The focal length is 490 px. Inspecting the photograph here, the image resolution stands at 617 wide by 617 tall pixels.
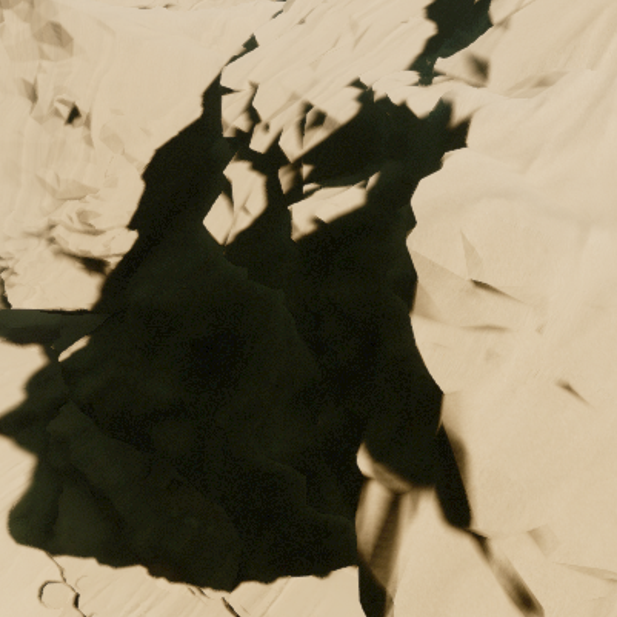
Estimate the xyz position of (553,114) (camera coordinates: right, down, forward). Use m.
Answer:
(3.78, -3.02, 7.52)

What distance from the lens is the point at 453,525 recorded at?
6007 mm

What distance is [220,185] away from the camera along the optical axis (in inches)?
722

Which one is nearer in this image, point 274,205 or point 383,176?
point 383,176

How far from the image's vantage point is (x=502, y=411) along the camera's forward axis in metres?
5.99

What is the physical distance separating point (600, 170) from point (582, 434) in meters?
4.22

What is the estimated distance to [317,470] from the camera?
9.30 metres

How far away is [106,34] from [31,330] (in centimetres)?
1699

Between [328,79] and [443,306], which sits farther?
[328,79]

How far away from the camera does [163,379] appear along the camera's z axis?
18.9 m

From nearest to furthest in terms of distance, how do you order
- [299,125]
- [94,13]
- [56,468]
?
[299,125], [94,13], [56,468]

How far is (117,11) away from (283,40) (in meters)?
7.41

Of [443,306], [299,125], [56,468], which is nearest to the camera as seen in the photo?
[443,306]

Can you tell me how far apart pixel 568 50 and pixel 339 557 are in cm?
1647

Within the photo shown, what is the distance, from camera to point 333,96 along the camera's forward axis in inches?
469

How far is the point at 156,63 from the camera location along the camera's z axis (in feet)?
59.9

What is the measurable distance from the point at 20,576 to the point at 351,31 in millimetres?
23654

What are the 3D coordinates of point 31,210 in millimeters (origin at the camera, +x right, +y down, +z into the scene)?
(-11918, -4288, 20594)

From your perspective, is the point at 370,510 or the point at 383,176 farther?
the point at 383,176

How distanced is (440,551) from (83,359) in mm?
17979

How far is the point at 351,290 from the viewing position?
25.8 ft

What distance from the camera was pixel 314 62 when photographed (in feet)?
46.6

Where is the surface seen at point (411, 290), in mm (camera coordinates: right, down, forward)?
(1138, -225, 5489)
